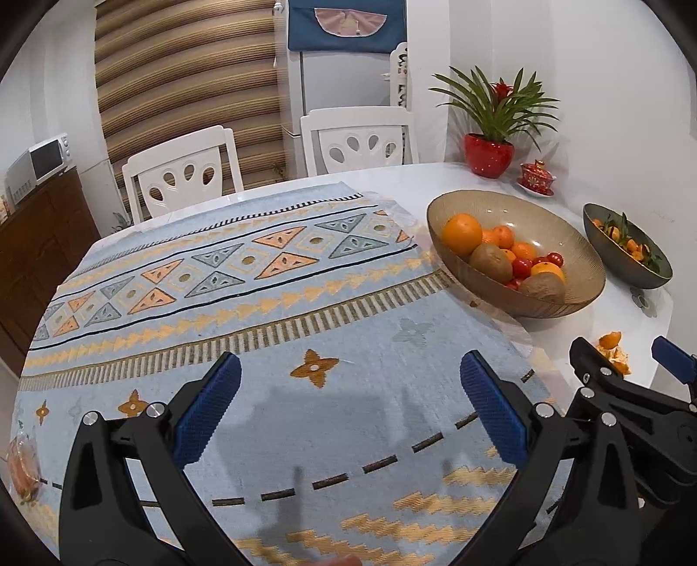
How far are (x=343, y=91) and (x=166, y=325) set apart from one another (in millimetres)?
1171

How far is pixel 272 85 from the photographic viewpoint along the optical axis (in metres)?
1.36

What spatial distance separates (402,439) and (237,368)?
142 mm

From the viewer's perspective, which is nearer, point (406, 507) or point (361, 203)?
point (406, 507)

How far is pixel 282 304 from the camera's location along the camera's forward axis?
0.29m

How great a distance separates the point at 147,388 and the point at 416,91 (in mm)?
1039

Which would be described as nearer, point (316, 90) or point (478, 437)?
point (478, 437)

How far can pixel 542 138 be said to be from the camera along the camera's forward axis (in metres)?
0.55

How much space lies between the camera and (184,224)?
0.47 metres

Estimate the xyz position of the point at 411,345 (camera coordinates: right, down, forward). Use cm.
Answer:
(6.0, 6.3, 24.6)

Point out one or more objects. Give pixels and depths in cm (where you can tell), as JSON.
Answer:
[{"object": "dark bowl", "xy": [610, 248]}, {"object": "patterned cloth", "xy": [262, 283], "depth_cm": 32.3}, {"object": "brown glass bowl", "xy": [562, 227]}]

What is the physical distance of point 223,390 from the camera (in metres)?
0.09

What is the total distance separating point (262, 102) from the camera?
4.618 feet

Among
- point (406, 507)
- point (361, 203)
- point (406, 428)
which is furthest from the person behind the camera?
point (361, 203)

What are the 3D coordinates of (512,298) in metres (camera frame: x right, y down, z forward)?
(0.156, 0.019, 0.221)

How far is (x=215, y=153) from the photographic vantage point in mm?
649

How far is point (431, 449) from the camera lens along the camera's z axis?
0.17 m

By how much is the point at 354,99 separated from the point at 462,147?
1.945ft
